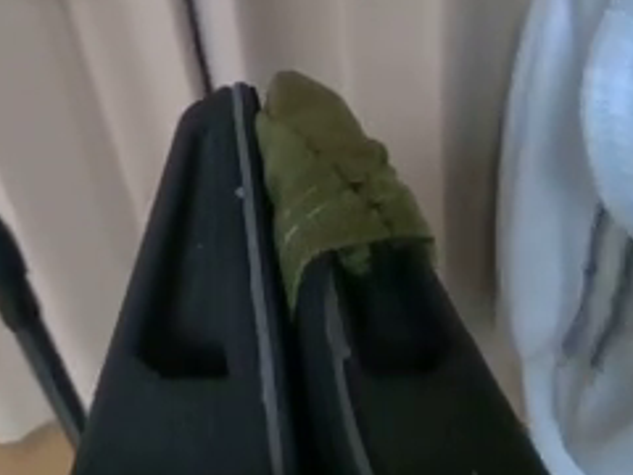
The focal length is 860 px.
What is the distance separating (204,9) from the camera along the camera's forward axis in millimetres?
670

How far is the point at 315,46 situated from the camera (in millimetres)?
743

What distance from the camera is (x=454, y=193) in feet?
2.757

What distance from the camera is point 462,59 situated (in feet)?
2.323

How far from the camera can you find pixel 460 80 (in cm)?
72.3

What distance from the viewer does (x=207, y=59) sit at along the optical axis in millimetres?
719

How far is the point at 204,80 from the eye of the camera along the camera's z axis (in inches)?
29.34

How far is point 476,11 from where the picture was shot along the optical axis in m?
0.678
